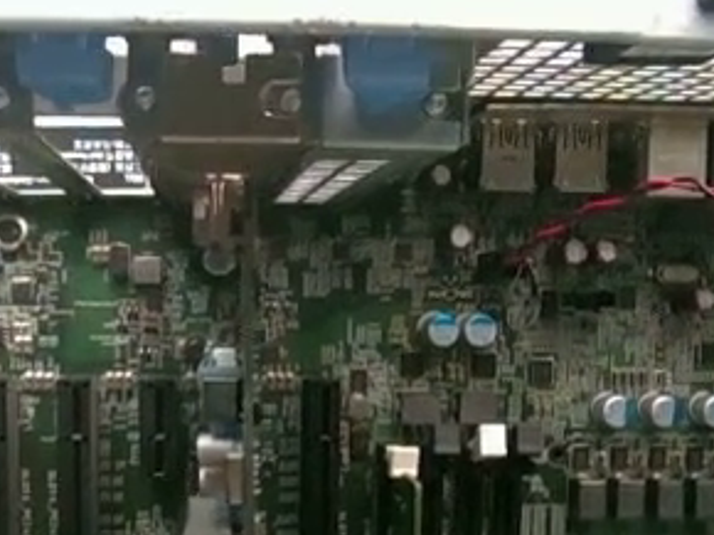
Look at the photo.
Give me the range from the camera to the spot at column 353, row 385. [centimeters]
It's roughly 24.9 centimeters from the lens.

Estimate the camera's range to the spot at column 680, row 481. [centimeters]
Somewhere near 26.0 centimeters.

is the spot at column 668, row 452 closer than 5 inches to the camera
No.

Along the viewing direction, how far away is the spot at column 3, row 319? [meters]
0.235 meters.

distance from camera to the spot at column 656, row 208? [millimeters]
I'd say 260 millimeters.

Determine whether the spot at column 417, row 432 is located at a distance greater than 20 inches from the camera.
No.

